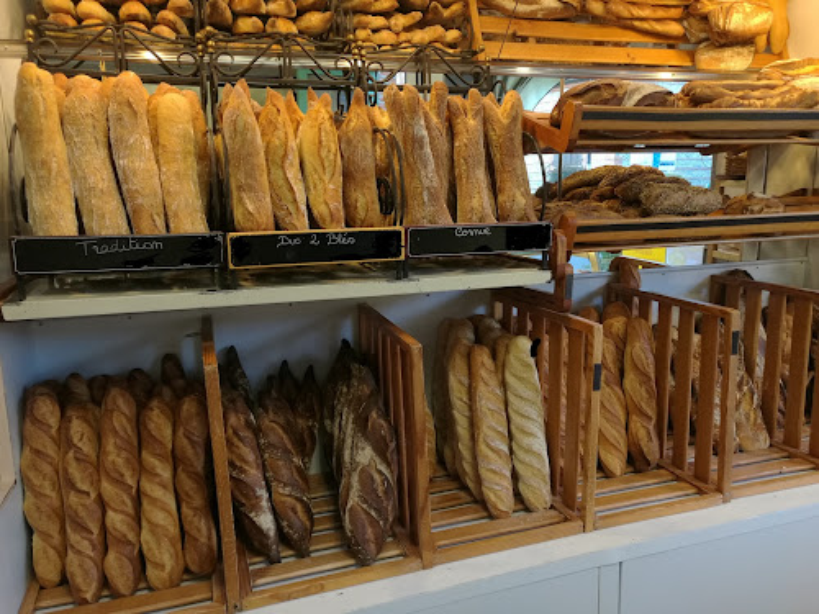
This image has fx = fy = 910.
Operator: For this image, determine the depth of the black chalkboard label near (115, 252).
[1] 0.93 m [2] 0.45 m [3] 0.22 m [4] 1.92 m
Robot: 4
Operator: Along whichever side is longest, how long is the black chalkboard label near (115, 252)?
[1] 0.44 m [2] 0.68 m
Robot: 1
